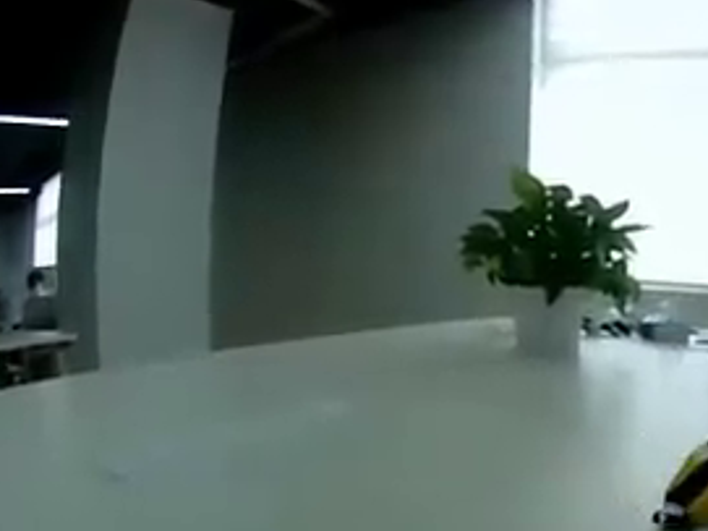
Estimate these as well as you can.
Relative to point <403, 364>, how far back does point <421, 187> sit in meters?

2.04

Give the depth of point <589, 56> relative to the camera. (in meters)

2.48

Give me the range from the camera to point <317, 77>. (in meters)

3.45

